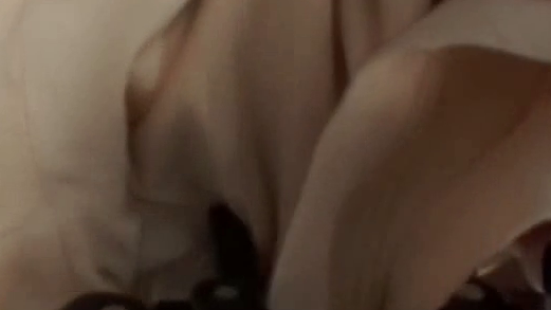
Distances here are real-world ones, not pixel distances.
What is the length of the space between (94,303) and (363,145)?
56 mm

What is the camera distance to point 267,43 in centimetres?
15.0

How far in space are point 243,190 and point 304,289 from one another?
0.074 feet

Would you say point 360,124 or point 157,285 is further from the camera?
point 157,285

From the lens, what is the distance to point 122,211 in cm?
15.8

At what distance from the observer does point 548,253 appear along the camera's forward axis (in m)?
0.150

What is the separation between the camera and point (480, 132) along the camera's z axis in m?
0.145

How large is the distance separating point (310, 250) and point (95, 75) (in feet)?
0.173

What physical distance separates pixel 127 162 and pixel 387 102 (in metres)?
0.052

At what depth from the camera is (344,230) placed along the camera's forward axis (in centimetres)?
14.6

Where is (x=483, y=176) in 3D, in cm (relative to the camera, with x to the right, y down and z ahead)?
(3.5, 0.4, 14.0)

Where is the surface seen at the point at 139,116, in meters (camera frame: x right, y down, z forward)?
(-0.028, -0.008, 0.155)

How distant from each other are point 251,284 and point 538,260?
0.055 meters

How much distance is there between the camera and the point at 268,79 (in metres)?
0.151

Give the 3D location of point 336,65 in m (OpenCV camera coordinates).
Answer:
(0.011, -0.017, 0.152)

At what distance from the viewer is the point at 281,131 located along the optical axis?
0.498ft

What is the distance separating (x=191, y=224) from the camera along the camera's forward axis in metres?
0.160

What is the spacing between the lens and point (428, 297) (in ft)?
0.444

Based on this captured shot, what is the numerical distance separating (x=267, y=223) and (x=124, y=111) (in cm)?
3.6
